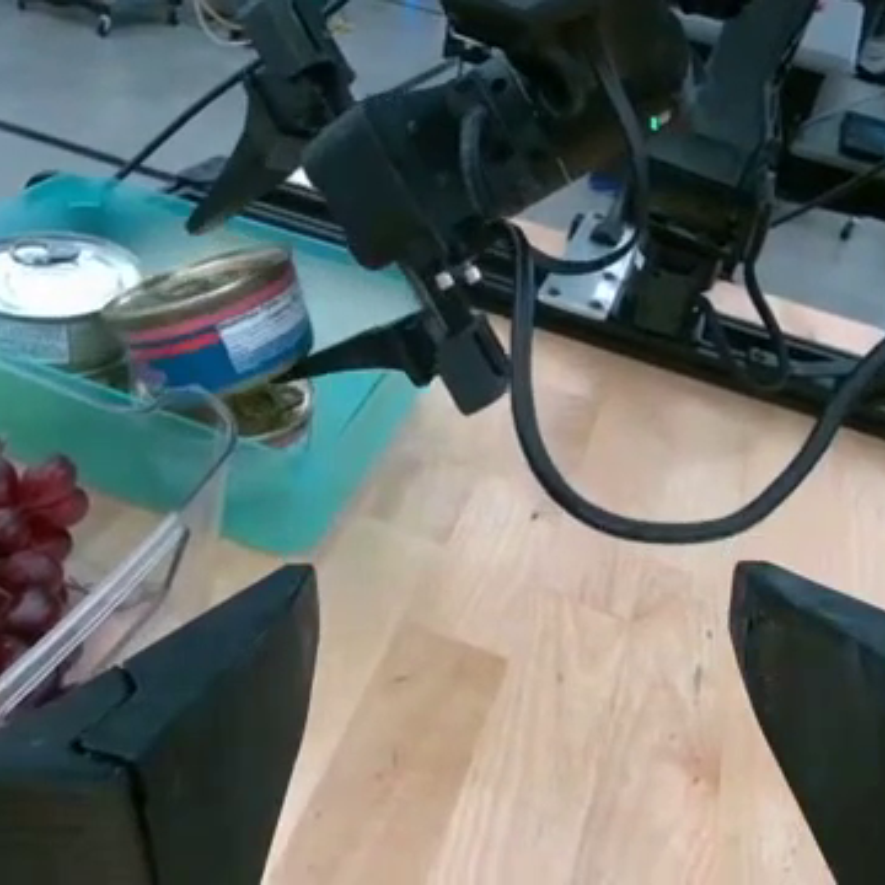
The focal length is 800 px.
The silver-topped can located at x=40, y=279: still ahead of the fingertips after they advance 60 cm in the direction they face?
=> No
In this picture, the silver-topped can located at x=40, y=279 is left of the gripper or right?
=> left
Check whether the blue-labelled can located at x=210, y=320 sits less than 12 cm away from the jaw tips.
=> No
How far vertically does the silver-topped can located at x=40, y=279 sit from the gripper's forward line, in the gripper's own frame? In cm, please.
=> up by 0.4
